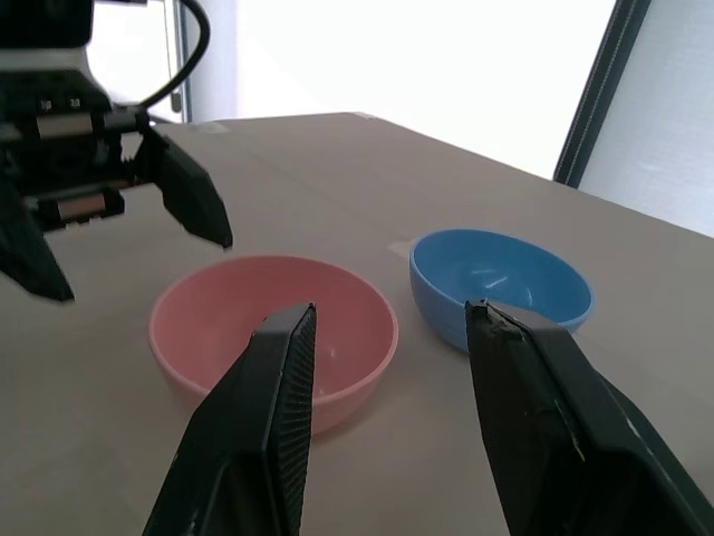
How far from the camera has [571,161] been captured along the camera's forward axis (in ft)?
2.84

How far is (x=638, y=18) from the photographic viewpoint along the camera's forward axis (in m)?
0.74

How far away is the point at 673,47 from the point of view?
0.73 metres

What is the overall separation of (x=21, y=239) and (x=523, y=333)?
0.540ft

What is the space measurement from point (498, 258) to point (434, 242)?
0.237ft

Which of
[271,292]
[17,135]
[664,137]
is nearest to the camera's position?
[17,135]

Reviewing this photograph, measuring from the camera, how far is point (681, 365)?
0.33m

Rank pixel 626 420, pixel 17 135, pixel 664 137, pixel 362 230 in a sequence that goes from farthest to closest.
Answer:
pixel 664 137, pixel 362 230, pixel 17 135, pixel 626 420

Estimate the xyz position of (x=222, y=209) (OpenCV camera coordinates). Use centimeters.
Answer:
(-6.0, -2.7, 20.8)

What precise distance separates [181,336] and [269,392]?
19.7 centimetres

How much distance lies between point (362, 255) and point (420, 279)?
0.444 feet

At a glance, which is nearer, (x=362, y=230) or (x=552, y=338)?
(x=552, y=338)

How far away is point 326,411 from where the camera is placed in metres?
0.20

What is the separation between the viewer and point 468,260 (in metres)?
0.36

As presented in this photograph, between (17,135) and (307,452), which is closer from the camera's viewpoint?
(307,452)

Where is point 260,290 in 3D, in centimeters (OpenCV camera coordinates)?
(-5.8, 1.6, 28.5)

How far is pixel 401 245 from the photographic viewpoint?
442mm

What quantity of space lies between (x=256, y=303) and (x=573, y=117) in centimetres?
81.2

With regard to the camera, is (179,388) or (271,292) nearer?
(179,388)

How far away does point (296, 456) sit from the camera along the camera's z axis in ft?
0.22

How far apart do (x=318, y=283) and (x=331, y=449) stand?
0.10 metres

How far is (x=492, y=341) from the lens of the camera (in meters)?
0.08

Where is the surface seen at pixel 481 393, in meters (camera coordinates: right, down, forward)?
(0.026, 0.025, 0.087)
